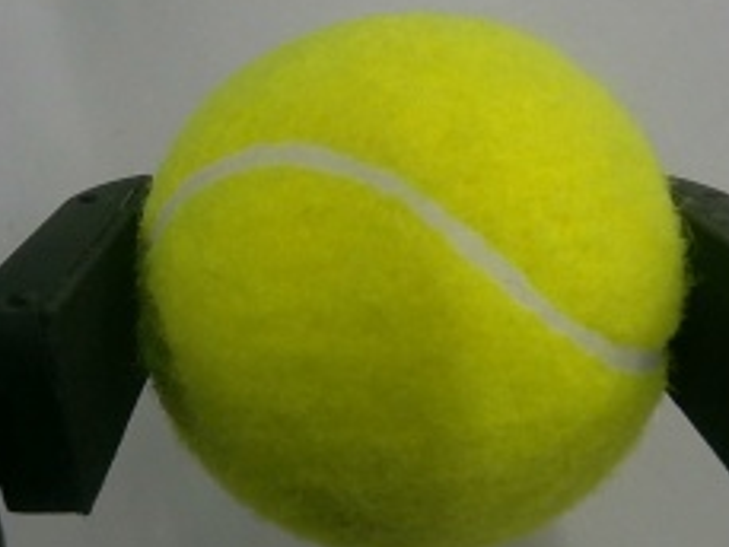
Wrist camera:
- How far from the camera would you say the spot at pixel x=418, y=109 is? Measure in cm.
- 7.4 cm
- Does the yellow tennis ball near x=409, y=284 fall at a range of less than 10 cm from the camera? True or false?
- true
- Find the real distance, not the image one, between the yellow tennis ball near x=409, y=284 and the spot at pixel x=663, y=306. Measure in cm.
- 3.3 cm
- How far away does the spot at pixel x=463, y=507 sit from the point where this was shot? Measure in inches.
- 3.1 in
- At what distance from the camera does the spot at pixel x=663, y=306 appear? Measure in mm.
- 84 mm
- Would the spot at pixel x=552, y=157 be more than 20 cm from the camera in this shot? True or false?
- false
